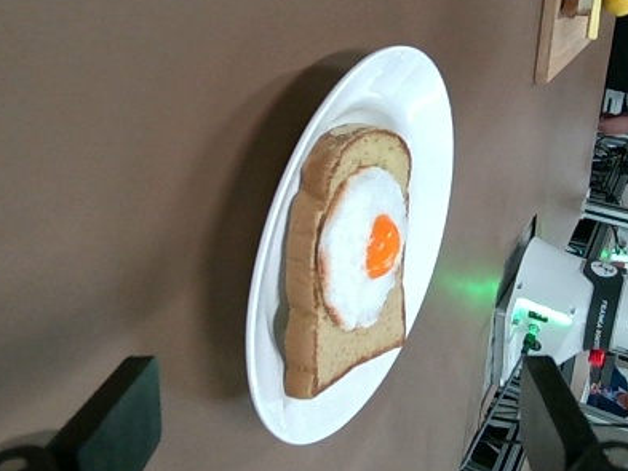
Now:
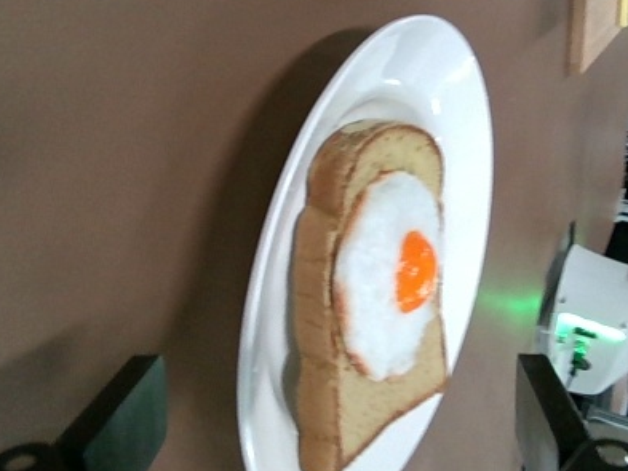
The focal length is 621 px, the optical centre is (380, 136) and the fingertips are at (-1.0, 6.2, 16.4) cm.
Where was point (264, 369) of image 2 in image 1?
[264, 313]
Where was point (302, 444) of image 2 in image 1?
[287, 374]
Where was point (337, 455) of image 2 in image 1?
[314, 383]
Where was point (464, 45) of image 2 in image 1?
[434, 69]
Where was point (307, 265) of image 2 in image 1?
[298, 237]
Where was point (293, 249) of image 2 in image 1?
[287, 224]
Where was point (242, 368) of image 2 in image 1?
[250, 309]
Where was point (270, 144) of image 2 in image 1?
[276, 140]
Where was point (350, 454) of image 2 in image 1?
[324, 383]
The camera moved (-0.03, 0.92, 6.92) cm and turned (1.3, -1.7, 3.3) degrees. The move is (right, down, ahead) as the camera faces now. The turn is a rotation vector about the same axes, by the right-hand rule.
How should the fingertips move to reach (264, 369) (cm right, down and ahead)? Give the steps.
Same point in image 1: (264, 313)
Lens distortion: small
Corrected for the turn = (264, 313) rotated by (-1.3, 1.7, -3.3) degrees = (293, 333)
Shift in y = 333 − 369 = -36 px
Pixels from centre = 333 − 136 = 197 px
Depth = (focal length × move down − pixels from centre × move ahead) ÷ shift = (621 × 0.92 − 197 × 6.92) ÷ (-36) = (571.32 − 1363.24) ÷ (-36) = -791.92 ÷ (-36) = 22.0 cm
Right of the camera = (x − centre x) × depth ÷ focal length = (264 − 380) × 22.0 ÷ 621 = -4.1 cm
Down from the camera = (y − centre y) × depth ÷ focal length = (369 − 136) × 22.0 ÷ 621 = 8.3 cm
From the fingertips = (right, down, depth) − fingertips = (-4.1, 8.3, 22.0) − (-1.0, 6.2, 16.4) = (-3.1, 2.1, 5.6) cm
Between the fingers? no
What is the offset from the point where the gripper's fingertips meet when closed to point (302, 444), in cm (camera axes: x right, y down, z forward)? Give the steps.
Same point in image 1: (287, 374)
Lens distortion: small
Corrected for the turn = (287, 374) rotated by (-1.3, 1.7, -3.3) degrees = (319, 394)
Shift in y = 394 − 444 = -50 px
Pixels from centre = 394 − 136 = 258 px
Depth = (focal length × move down − pixels from centre × move ahead) ÷ shift = (621 × 0.92 − 258 × 6.92) ÷ (-50) = (571.32 − 1785.36) ÷ (-50) = -1214.04 ÷ (-50) = 24.3 cm
Right of the camera = (x − centre x) × depth ÷ focal length = (302 − 380) × 24.3 ÷ 621 = -3.1 cm
Down from the camera = (y − centre y) × depth ÷ focal length = (444 − 136) × 24.3 ÷ 621 = 12.1 cm
From the fingertips = (right, down, depth) − fingertips = (-3.1, 12.1, 24.3) − (-1.0, 6.2, 16.4) = (-2.1, 5.9, 7.9) cm
Between the fingers? no
